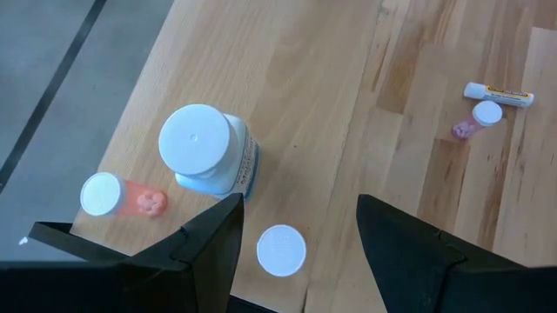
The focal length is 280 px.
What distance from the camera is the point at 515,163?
0.34m

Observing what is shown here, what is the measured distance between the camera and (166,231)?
219 millimetres

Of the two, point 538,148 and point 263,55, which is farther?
point 538,148

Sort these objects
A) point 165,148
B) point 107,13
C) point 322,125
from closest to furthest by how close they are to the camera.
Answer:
point 165,148
point 322,125
point 107,13

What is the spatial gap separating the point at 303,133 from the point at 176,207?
0.12 m

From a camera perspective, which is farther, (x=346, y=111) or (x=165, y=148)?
(x=346, y=111)

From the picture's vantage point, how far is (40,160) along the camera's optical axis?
1402 millimetres

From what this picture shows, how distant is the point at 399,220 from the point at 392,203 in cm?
28.7

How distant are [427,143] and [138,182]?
333 mm

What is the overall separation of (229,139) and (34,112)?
185.3 centimetres

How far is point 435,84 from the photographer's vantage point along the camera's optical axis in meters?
0.38

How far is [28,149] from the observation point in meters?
1.42

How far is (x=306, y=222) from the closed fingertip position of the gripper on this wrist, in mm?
103

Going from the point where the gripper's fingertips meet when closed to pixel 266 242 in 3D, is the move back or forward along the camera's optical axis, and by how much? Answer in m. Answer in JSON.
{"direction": "forward", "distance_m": 0.040}

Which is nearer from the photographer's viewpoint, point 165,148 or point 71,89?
point 165,148

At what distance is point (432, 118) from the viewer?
366mm

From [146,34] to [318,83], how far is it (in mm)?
1603

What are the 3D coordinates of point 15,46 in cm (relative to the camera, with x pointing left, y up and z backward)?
(150.7, 64.0, -159.0)

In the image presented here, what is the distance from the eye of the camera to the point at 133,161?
0.24 meters

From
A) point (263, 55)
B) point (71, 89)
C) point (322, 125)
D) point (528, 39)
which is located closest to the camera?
point (322, 125)

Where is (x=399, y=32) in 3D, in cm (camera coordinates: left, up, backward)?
(-17.1, 18.2, -40.3)

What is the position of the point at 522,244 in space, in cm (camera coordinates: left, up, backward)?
(-27.6, -9.8, -31.8)

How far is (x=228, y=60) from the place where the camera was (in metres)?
0.25

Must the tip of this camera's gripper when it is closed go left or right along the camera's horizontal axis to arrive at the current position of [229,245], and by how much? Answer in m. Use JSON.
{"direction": "left", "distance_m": 0.025}

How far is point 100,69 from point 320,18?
5.334 feet

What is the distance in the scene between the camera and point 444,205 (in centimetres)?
33.8

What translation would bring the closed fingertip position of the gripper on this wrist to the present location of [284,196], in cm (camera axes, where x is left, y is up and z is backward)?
(0.7, -0.9, -10.6)
